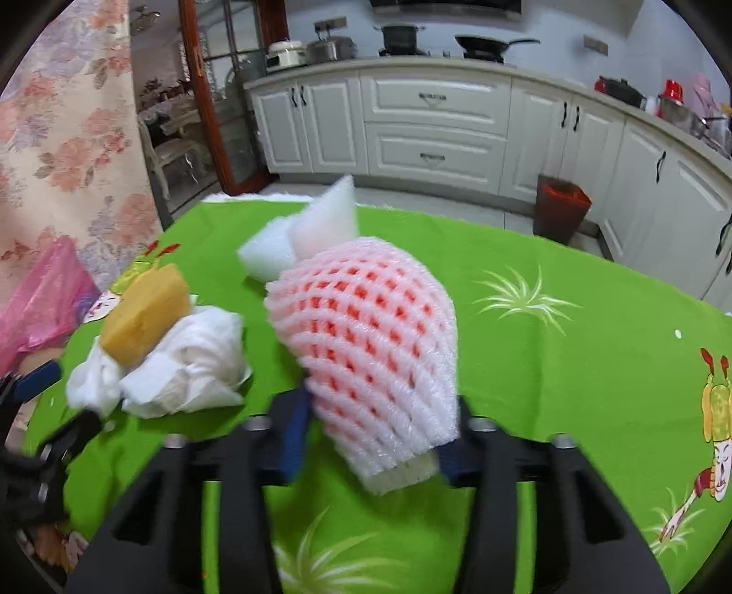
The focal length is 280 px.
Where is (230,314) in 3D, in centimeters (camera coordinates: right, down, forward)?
(-7.5, 0.7, 14.3)

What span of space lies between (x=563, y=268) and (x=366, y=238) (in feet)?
0.53

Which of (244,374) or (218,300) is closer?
(244,374)

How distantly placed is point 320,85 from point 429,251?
152.0cm

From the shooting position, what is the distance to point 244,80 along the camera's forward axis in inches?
55.46

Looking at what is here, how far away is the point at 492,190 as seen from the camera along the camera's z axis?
128.3cm

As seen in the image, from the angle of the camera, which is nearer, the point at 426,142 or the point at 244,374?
the point at 244,374

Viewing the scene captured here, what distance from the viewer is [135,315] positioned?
11.4cm

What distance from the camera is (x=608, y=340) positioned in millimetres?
137

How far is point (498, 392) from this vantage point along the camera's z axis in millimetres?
129

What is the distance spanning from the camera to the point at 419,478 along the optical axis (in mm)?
89

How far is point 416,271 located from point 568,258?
0.17 m

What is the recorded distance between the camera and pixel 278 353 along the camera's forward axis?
0.16 metres

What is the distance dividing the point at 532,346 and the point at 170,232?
0.40 meters

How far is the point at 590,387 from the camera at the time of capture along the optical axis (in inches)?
4.72

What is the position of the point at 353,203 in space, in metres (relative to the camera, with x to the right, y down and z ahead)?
(-0.008, -0.059, 0.160)

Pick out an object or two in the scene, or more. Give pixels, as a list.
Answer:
- foam fruit net (366, 337)

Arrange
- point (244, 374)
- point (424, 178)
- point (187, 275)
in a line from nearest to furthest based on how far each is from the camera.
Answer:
point (244, 374) → point (187, 275) → point (424, 178)
